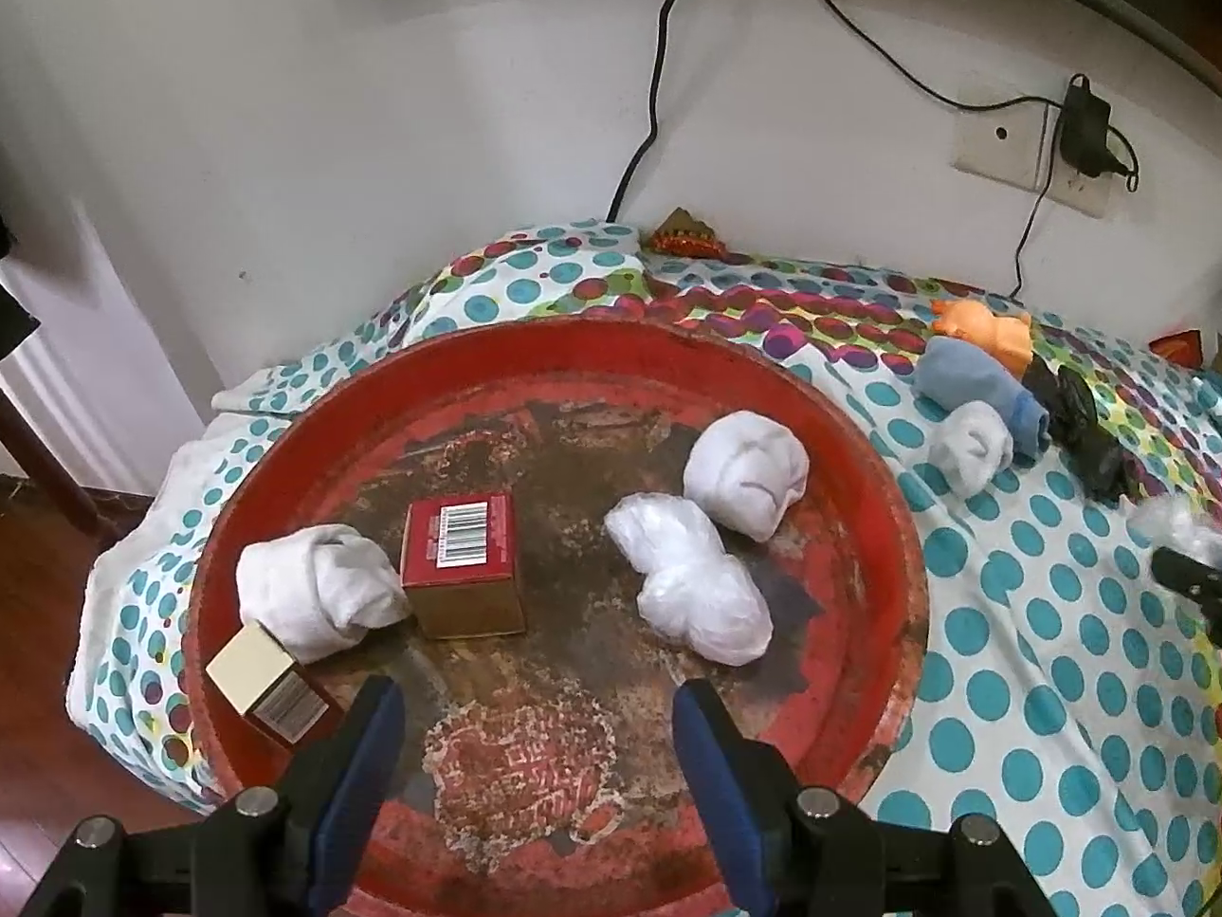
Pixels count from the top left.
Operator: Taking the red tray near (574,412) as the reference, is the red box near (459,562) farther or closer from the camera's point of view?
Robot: Closer.
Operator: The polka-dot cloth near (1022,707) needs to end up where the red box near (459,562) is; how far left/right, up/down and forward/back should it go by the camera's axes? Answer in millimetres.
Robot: 245mm left, 66mm up, 39mm forward.
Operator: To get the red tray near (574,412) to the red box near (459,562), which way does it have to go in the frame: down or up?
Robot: Down.
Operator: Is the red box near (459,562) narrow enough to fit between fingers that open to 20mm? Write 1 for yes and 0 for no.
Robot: 0
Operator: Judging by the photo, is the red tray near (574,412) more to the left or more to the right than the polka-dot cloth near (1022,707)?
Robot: Left.
